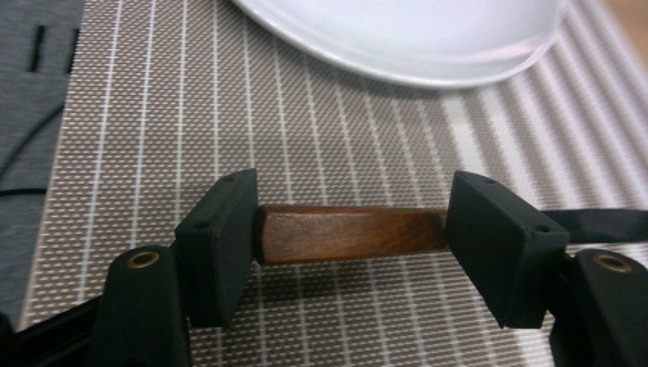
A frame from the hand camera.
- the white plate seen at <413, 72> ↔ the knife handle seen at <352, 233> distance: 7.4 centimetres.
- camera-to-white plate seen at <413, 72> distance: 13.6 centimetres.
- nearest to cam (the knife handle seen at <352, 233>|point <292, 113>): The knife handle seen at <352, 233>.
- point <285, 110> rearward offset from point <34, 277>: 4.1 centimetres.
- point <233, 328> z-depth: 10.0 centimetres.
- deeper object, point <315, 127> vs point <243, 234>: Point <315, 127>.
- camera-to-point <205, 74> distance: 13.4 centimetres.
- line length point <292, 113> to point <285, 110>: 0.3 centimetres.
